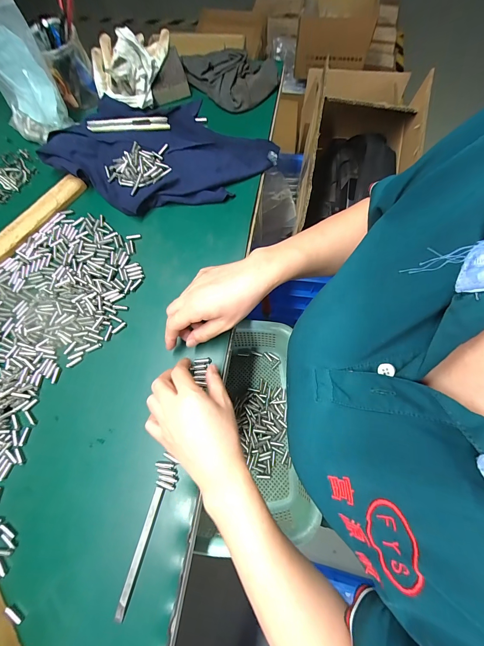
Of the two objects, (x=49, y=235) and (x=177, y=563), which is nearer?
(x=177, y=563)

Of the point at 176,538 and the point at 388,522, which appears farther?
the point at 176,538

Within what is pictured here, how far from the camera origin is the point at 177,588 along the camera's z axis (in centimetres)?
28.8

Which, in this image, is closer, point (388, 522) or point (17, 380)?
point (388, 522)

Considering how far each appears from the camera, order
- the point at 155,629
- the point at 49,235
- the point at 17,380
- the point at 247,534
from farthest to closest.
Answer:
the point at 49,235 > the point at 17,380 > the point at 155,629 > the point at 247,534

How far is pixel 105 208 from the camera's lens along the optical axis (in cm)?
44.6

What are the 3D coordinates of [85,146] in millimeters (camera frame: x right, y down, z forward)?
(-247, -279, 449)

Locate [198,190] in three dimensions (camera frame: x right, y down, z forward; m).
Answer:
(-0.066, -0.202, 0.433)

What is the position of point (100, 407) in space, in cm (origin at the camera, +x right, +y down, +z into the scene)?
(-17.7, 10.6, 35.6)

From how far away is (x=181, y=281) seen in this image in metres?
0.41

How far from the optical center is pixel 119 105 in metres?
0.48

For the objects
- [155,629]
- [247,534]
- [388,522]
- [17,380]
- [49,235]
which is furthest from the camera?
[49,235]

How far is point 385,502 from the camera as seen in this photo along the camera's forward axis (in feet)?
0.57

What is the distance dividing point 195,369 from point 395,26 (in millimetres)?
2114

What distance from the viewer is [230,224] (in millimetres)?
423

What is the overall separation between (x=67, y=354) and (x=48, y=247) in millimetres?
173

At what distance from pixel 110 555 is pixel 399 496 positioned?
31.2 cm

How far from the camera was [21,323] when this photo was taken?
38.8 cm

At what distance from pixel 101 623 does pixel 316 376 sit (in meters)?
0.34

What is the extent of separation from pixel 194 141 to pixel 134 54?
0.17m

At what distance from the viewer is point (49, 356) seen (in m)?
0.37

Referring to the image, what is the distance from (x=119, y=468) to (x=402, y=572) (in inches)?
11.44

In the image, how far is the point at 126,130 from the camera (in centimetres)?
45.9
